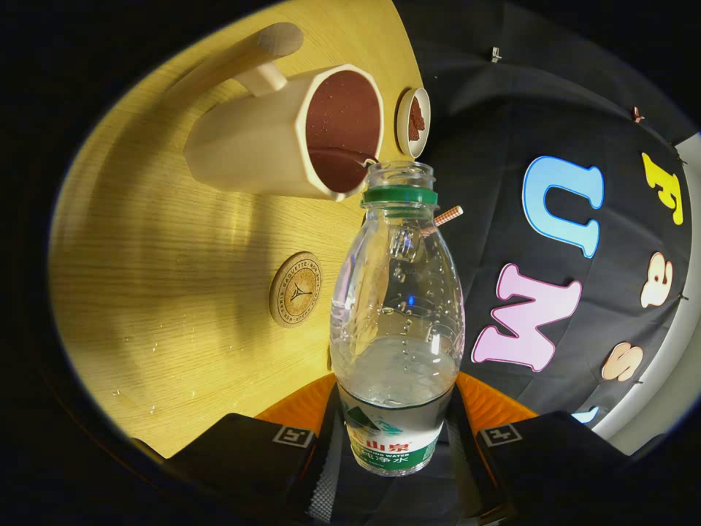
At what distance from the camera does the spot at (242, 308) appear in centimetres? The spot at (242, 308) sits about 21.2 centimetres away.
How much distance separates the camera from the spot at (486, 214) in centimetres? I'd estimate 55.9 centimetres.
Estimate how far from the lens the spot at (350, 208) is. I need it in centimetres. I'd estimate 39.6 centimetres.
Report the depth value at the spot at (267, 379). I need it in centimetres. 23.1 centimetres, roughly.
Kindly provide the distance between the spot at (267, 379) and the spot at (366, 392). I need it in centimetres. Approximately 19.8 centimetres.
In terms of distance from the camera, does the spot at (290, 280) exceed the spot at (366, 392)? Yes.
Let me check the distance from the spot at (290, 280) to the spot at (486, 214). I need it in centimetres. I get 54.7 centimetres.
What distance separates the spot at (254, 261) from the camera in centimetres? It's roughly 22.9 centimetres from the lens.
